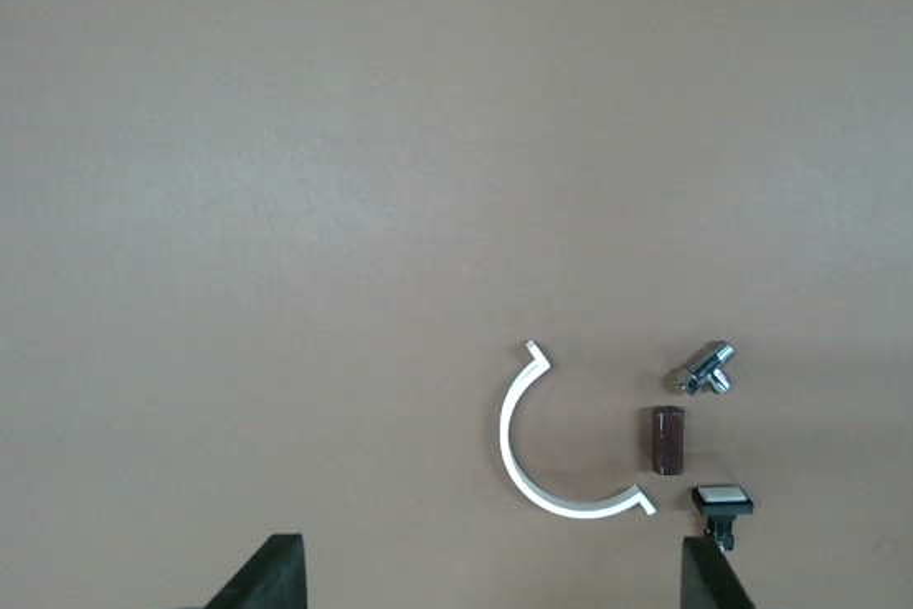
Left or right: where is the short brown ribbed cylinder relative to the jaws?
right

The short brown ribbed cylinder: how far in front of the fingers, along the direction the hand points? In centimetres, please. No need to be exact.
43

